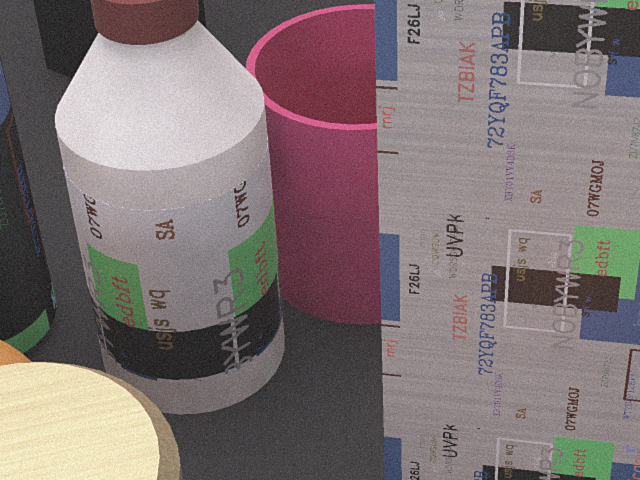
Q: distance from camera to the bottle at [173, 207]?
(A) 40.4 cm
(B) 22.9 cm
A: (A)
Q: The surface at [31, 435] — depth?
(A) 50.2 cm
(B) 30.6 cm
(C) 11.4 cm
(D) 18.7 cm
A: (B)
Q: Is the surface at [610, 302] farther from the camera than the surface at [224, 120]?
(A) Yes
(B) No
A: (B)
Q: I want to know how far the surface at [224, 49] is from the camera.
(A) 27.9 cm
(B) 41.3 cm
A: (B)
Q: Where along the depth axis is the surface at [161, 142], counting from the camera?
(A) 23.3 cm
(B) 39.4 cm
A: (B)
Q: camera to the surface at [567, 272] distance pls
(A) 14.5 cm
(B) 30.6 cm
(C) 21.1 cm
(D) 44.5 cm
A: (B)
